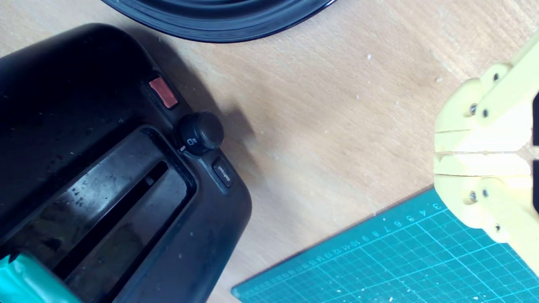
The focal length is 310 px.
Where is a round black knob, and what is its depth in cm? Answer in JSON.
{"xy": [201, 126], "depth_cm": 26.2}
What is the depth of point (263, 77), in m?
0.291
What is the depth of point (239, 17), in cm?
25.5
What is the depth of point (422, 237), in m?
0.323
